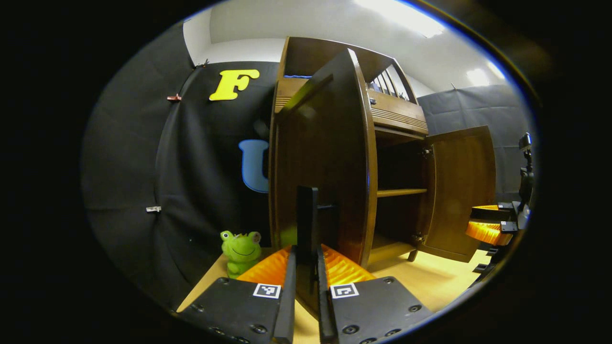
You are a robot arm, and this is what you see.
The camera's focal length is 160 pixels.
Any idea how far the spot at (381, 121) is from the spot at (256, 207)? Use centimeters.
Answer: 66.6cm
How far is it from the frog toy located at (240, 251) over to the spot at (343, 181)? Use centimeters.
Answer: 40.8cm
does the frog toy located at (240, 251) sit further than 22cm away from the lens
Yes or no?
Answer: yes
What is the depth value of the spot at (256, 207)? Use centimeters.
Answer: 70.1cm
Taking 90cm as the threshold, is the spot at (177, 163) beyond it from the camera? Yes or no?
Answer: no
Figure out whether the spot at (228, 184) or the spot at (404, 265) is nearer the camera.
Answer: the spot at (404, 265)
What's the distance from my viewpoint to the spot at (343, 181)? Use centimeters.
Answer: 14.7cm
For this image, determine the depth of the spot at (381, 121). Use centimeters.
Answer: 38.9cm
